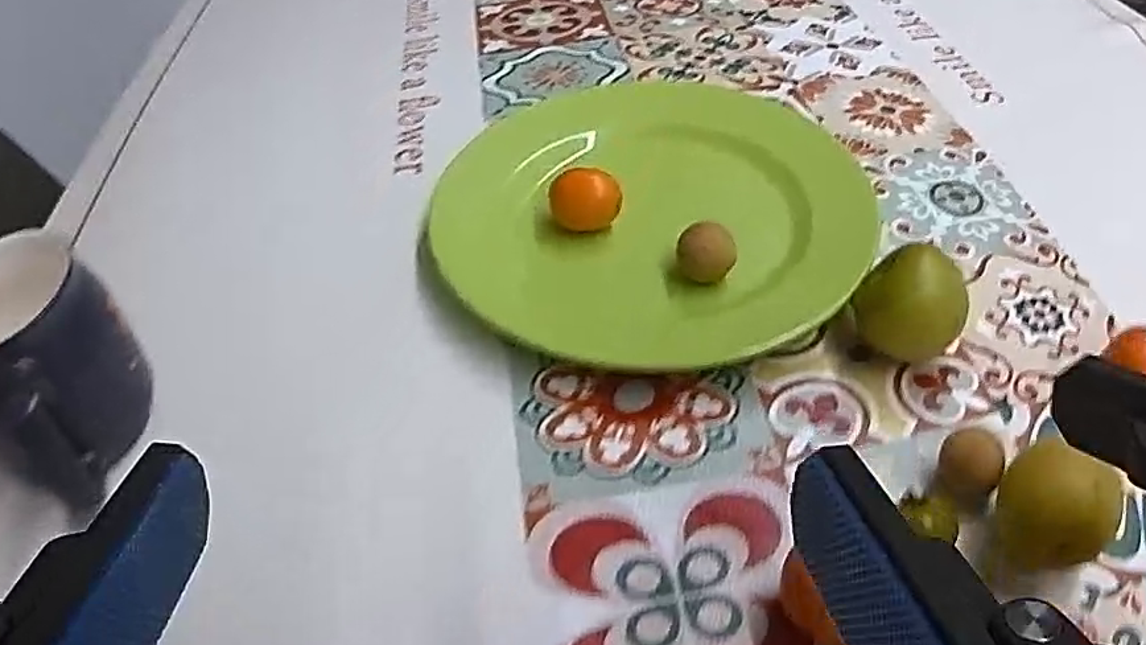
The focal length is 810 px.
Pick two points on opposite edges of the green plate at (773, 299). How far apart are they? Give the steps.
True size ≈ 22.0 cm
Edges: (423, 219), (883, 234)
Apparent size = √((883 - 423)² + (234 - 219)²) = 460 px
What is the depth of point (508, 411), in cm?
32.6
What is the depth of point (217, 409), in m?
0.344
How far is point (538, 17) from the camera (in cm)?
61.4
